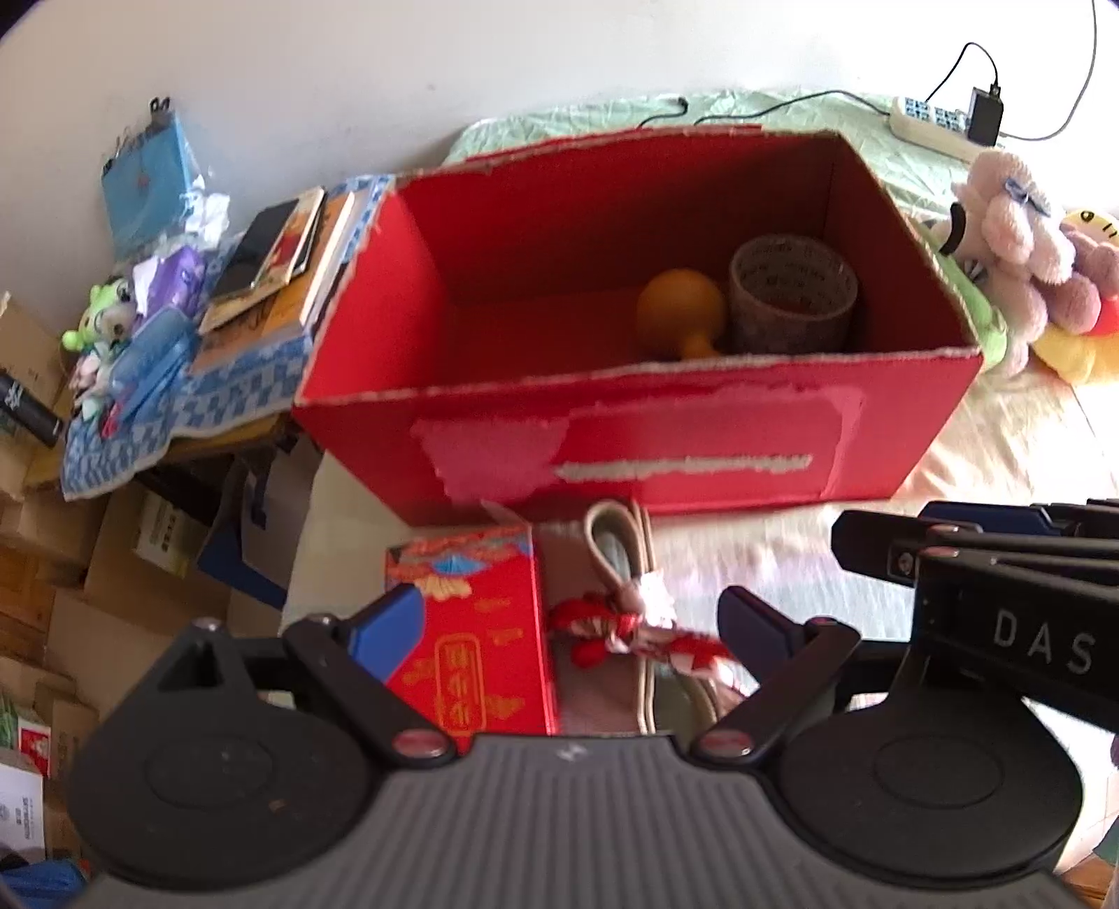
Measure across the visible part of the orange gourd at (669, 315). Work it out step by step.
Actual span ≈ 5.5 cm
Edges: (636, 315), (727, 315)
Span in the image = 727 - 636 = 91 px
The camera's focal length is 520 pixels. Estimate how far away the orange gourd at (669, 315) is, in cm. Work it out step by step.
Distance = focal length * actual span / span in the image = 520 * 5.5 / 91 = 31.4 cm
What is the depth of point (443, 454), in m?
0.23
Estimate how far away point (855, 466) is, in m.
0.23
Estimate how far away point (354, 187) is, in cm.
58.6
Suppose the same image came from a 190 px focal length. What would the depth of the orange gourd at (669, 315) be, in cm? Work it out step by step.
Distance = focal length * actual span / span in the image = 190 * 5.5 / 91 = 11.5 cm
